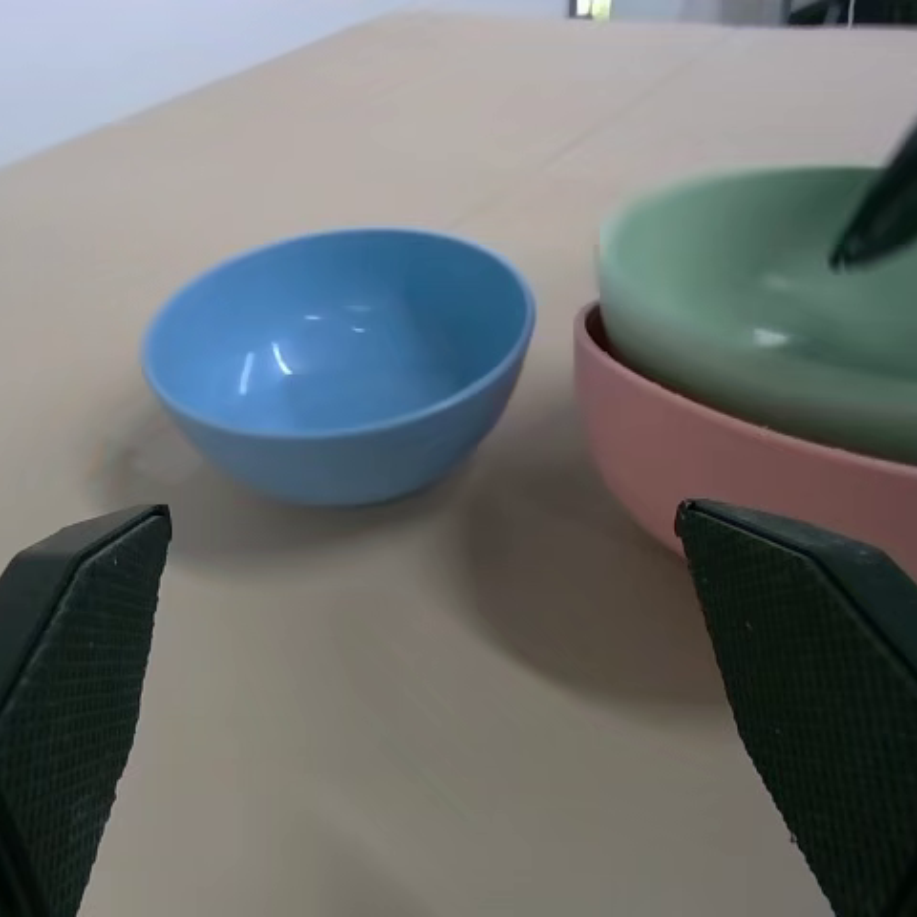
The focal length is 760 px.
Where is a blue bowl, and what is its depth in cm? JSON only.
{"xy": [339, 365], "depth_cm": 29.4}
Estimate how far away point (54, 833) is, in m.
0.065
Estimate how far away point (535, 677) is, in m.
0.195
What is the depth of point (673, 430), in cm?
16.6
